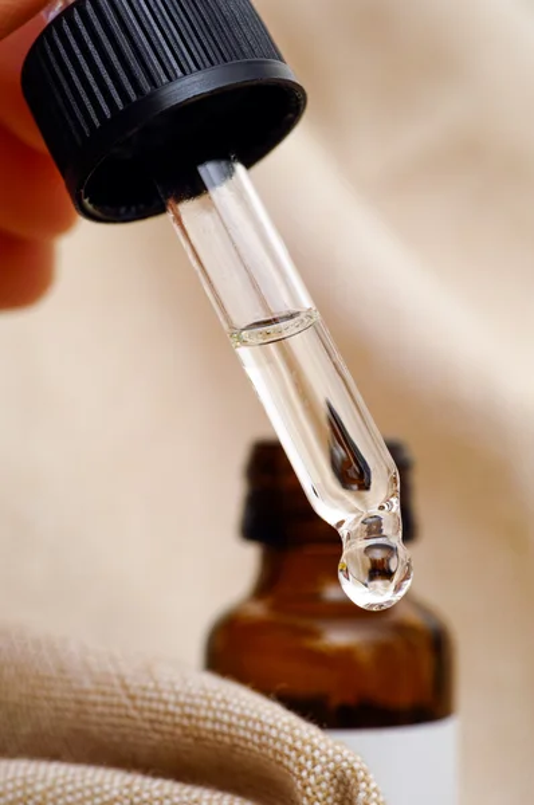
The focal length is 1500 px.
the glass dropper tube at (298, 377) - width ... 0.7 cm
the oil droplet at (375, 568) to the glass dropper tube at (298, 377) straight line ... 1.6 cm
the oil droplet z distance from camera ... 10.7 cm
